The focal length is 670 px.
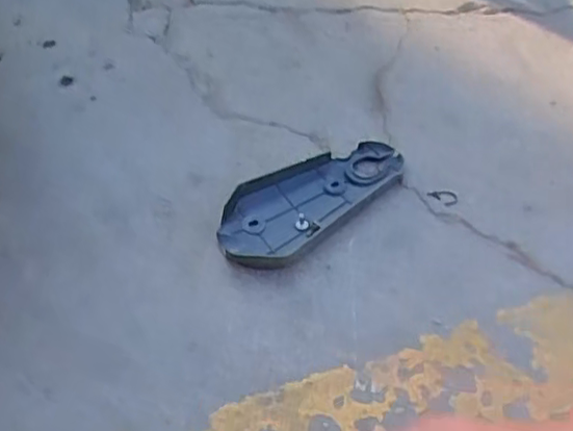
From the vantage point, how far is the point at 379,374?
2.201 ft

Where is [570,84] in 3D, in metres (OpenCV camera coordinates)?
(0.420, -0.193, 0.975)

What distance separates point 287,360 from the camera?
0.69m

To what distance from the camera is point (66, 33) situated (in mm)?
1008

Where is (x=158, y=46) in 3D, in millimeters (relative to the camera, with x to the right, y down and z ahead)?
(-191, -252, 1004)

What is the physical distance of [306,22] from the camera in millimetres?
1036

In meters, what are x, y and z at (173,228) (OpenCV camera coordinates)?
(-0.129, 0.015, 0.768)

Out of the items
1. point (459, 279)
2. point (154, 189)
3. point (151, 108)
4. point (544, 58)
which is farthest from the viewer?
point (544, 58)

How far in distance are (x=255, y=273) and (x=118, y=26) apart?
1.682ft

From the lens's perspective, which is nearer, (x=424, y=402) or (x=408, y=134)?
(x=424, y=402)

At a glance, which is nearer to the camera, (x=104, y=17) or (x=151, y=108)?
(x=151, y=108)

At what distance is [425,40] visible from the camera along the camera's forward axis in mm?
1017

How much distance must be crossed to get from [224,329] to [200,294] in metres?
0.05

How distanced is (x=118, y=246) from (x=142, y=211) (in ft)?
0.17

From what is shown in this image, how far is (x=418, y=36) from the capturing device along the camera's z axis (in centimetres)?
102.6

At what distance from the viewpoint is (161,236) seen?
766 mm

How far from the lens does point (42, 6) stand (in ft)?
3.41

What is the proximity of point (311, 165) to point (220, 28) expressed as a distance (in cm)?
33.1

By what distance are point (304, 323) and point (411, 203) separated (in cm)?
21.1

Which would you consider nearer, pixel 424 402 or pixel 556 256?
pixel 424 402

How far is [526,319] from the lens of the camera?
71.0 centimetres

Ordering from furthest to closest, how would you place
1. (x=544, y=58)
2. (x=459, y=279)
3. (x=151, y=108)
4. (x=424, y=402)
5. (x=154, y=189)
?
(x=544, y=58) > (x=151, y=108) > (x=154, y=189) > (x=459, y=279) > (x=424, y=402)

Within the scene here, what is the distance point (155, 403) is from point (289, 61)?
0.55 meters
